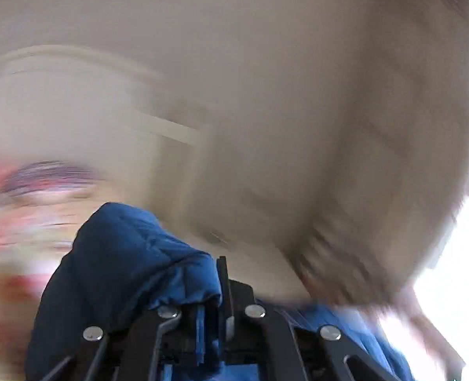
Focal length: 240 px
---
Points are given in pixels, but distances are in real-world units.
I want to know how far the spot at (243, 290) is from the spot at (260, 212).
107 centimetres.
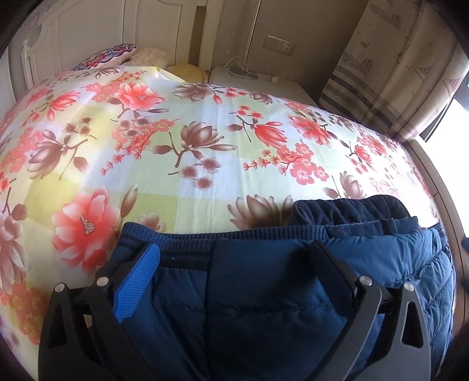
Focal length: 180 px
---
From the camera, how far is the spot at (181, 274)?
11 centimetres.
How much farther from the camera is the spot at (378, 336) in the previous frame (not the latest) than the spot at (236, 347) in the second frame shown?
34 centimetres.
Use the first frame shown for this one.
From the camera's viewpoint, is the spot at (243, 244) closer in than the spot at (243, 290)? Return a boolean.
False
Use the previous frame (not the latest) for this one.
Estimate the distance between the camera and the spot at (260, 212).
115 centimetres.
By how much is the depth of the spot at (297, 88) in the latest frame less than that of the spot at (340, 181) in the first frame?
32 centimetres.
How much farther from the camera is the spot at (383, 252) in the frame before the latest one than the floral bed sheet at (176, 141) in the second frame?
57 centimetres.
